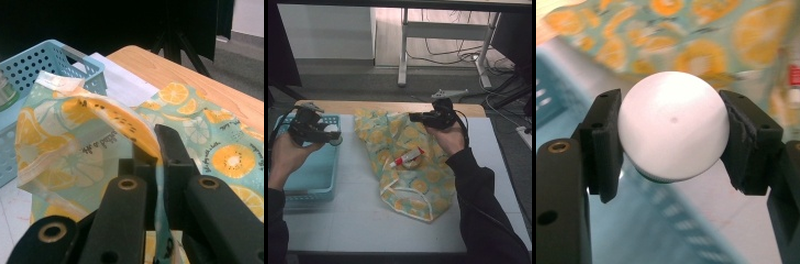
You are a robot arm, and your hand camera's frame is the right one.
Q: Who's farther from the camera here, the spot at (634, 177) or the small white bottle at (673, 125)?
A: the spot at (634, 177)
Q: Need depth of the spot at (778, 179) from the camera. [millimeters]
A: 82 mm
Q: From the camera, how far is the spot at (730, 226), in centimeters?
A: 23.4 cm
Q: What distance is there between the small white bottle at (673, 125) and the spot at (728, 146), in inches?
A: 1.0 in
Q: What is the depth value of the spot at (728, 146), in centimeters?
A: 10.2 cm
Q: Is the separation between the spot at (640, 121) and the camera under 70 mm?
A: no
